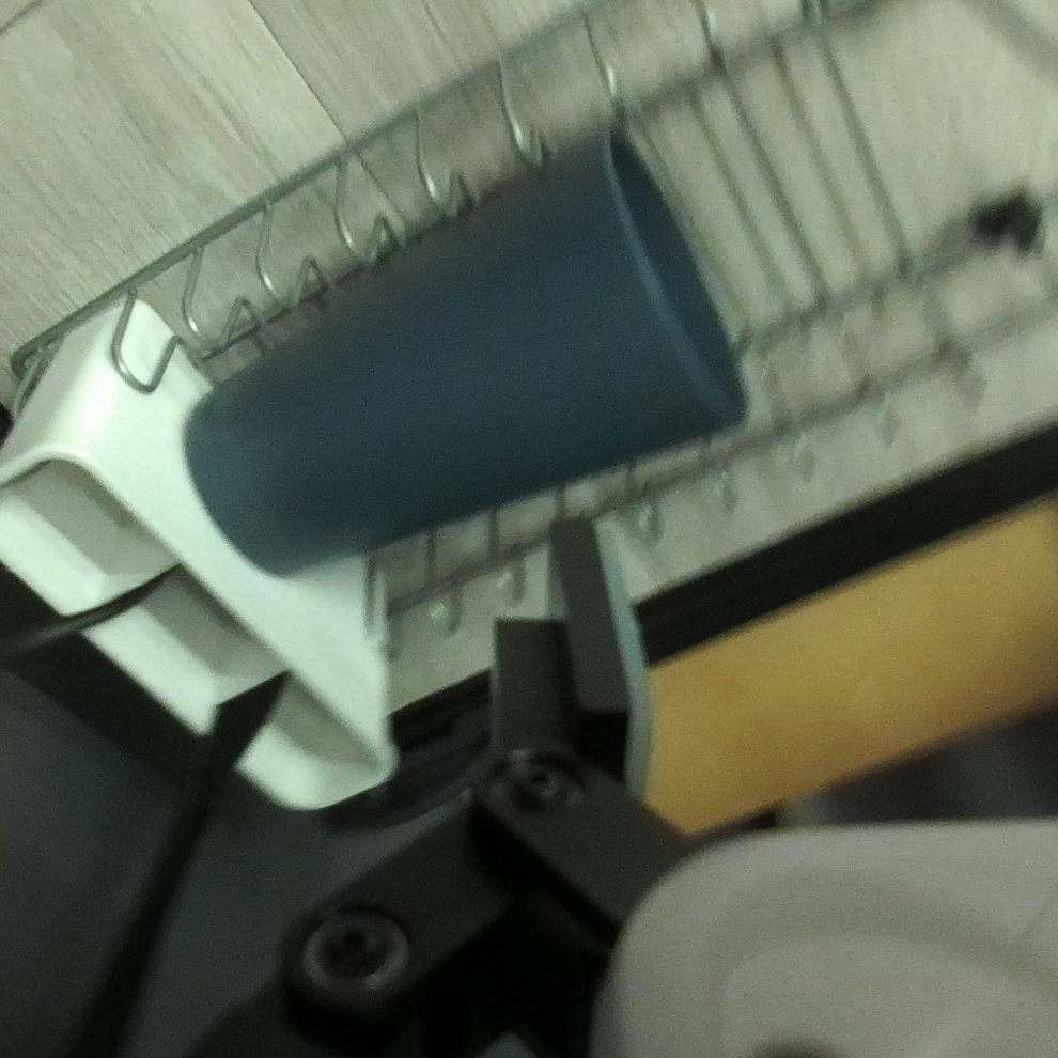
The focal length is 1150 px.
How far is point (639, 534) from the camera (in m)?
0.44
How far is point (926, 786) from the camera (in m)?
0.55
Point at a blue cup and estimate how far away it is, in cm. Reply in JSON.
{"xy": [517, 362], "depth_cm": 28.8}
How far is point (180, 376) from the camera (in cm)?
36.6
